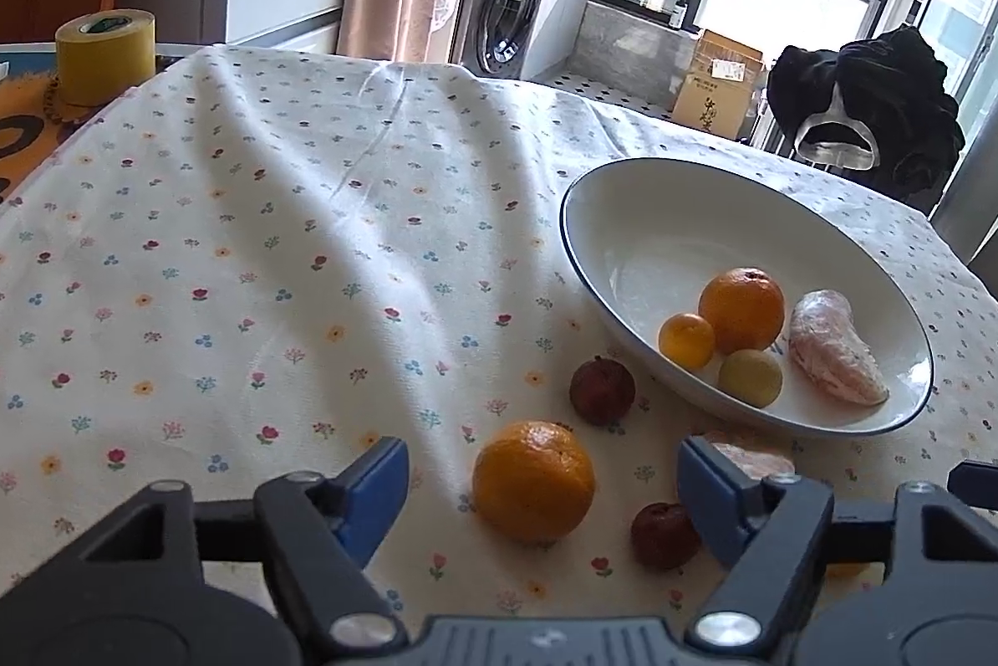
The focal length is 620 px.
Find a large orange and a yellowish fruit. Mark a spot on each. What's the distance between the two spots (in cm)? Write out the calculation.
Large orange: at (532, 476), depth: about 18.1 cm
Yellowish fruit: at (684, 336), depth: about 26.2 cm
Difference across the image: about 7.4 cm
Depth difference = 26.2 - 18.1 = 8.1 cm
Total distance = sqrt(difference across the image^2 + depth difference^2) = sqrt(7.4^2 + 8.1^2) = 11.0 cm
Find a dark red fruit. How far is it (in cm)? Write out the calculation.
Location: (601, 386)
Edges: (578, 367), (625, 414)
Apparent size = sqrt((625 - 578)^2 + (414 - 367)^2) = 66 px
Actual size: about 2.6 cm
Distance from the camera = focal length * actual size / apparent size = 620 * 2.6 / 66 = 24.4 cm
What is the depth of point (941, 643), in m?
0.05
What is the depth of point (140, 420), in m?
0.18
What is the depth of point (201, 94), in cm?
36.0
